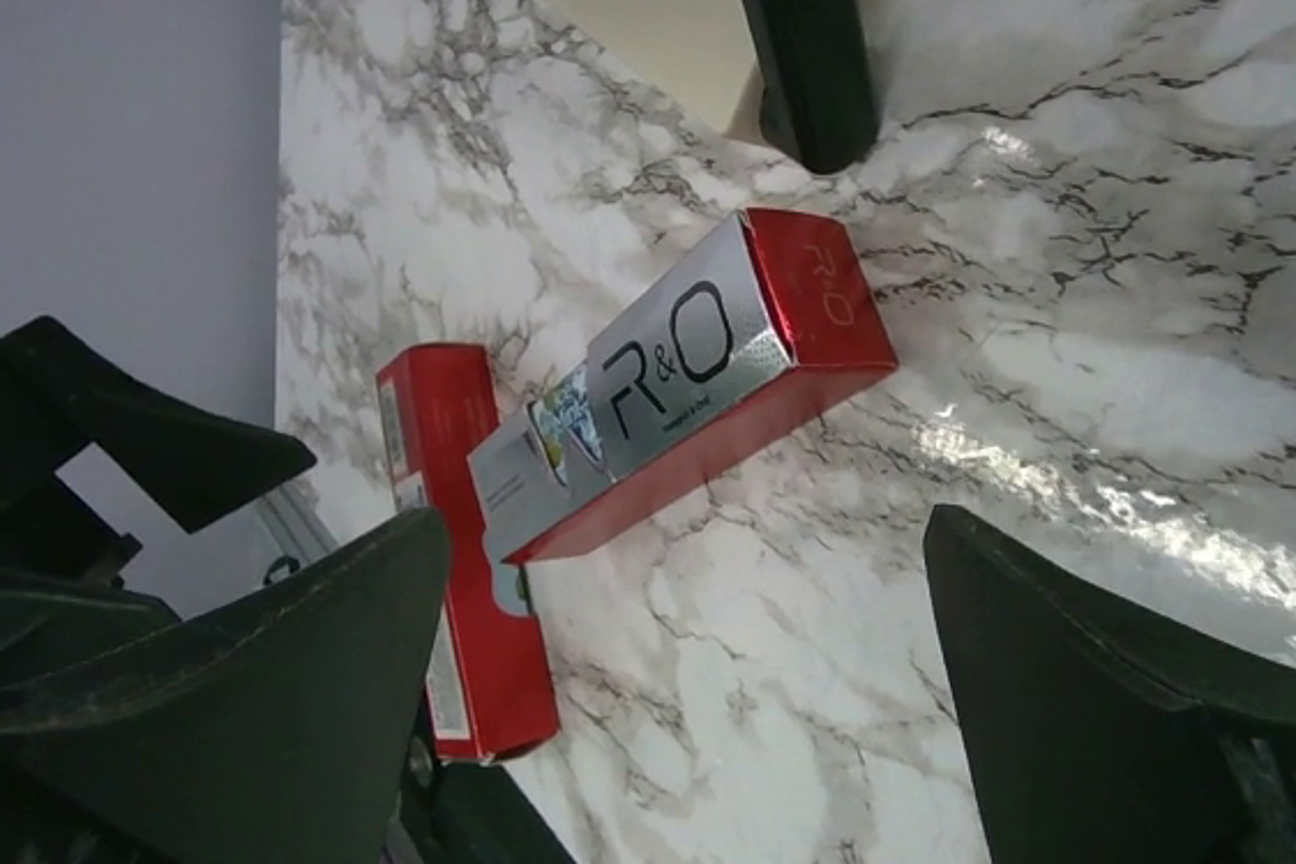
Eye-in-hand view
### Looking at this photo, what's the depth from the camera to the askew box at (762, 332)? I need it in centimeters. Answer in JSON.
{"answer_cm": 23.0}

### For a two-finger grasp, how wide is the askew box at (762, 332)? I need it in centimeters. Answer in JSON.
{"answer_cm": 6.0}

